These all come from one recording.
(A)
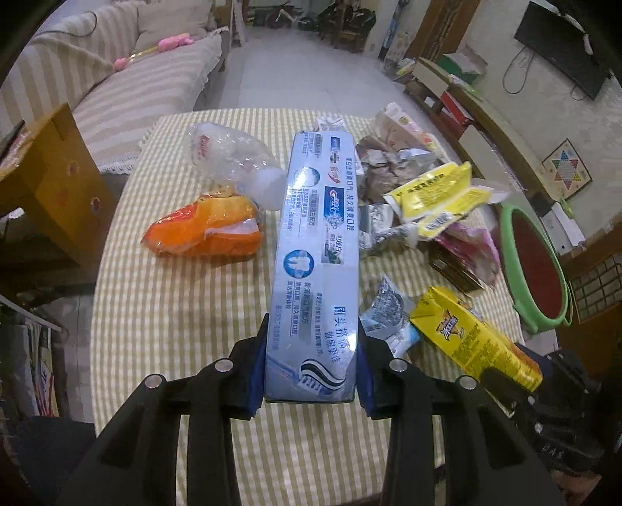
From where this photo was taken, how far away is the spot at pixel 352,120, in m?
roughly 0.366 m
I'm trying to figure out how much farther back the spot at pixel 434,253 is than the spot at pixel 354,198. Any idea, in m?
roughly 0.131 m
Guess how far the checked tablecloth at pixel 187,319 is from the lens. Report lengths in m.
roughly 0.183 m
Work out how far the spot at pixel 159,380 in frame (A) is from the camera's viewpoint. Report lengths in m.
roughly 0.062 m
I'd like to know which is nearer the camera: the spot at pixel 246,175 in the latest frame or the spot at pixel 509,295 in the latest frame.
the spot at pixel 246,175 in the latest frame
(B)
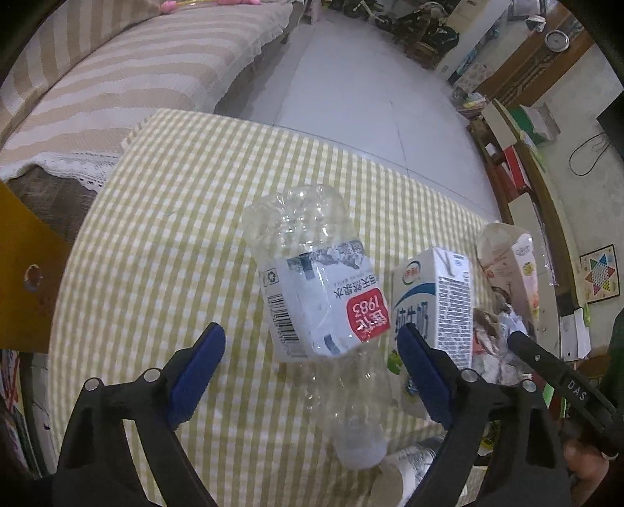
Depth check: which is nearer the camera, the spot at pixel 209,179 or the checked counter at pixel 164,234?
the checked counter at pixel 164,234
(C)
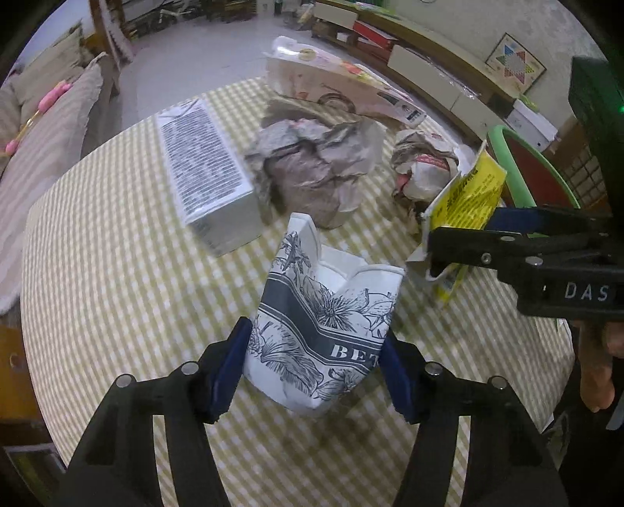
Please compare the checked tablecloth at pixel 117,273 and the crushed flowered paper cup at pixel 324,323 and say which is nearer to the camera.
the crushed flowered paper cup
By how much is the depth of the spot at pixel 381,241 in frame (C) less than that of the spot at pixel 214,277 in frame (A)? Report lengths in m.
0.044 m
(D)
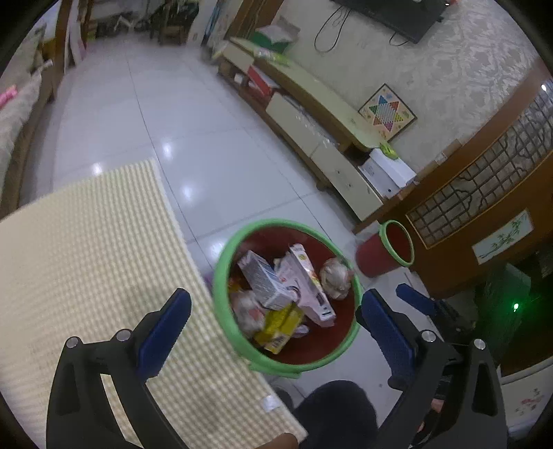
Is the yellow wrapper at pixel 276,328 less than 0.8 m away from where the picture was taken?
yep
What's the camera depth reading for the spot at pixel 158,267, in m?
roughly 0.250 m
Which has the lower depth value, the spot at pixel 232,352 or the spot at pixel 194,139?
the spot at pixel 232,352
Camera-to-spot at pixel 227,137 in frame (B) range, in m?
roughly 0.179 m
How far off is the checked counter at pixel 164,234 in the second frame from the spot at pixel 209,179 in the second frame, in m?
roughly 0.054 m
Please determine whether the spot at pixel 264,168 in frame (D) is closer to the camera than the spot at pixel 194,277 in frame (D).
nope
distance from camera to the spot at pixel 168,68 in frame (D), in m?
roughly 1.297 m
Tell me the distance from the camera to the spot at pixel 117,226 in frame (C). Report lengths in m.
roughly 0.143 m
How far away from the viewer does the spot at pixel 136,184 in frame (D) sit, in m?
roughly 0.286 m
